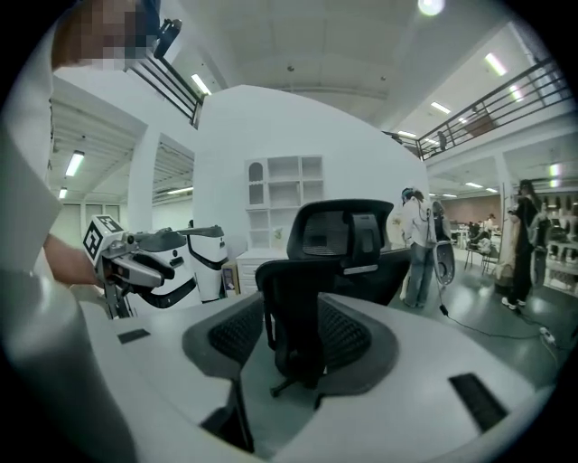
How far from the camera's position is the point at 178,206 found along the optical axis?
13.194 feet

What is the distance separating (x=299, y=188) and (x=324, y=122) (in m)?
1.147

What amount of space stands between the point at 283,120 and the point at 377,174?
160.2 cm

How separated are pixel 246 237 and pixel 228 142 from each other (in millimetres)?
1481

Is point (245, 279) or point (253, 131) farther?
point (253, 131)

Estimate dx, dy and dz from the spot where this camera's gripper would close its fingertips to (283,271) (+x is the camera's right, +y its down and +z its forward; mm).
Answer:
(-8, 55, 232)

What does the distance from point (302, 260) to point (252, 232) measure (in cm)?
146.2

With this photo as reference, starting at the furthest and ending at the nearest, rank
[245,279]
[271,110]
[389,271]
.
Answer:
[271,110]
[245,279]
[389,271]

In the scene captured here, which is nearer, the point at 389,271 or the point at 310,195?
the point at 389,271

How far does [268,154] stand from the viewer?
1.734 m

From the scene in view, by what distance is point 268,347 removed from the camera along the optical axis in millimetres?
996

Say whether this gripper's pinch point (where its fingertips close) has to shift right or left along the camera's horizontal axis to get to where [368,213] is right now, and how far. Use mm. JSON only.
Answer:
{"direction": "right", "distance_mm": 201}

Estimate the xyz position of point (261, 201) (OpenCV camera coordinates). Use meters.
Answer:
(-0.349, -0.352, 1.676)

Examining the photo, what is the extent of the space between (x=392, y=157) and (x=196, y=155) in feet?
10.582

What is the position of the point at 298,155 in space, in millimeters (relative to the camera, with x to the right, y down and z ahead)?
(116, -922, 1572)

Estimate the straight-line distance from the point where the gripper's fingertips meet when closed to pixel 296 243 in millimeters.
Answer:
275

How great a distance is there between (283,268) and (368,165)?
2094 mm

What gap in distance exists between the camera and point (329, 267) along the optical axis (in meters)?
0.315

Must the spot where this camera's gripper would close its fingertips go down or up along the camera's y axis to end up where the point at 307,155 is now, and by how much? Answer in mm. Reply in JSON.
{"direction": "up", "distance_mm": 966}

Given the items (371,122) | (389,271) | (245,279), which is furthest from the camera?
(371,122)

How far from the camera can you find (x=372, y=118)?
4.561 m

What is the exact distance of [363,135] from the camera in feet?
5.557

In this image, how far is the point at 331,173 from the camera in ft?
5.641

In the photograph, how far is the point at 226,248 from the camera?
1.865 m

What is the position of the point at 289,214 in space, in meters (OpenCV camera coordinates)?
(0.004, -0.183, 1.715)

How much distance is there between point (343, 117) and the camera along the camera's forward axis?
1.678 meters

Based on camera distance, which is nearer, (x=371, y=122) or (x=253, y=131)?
(x=253, y=131)
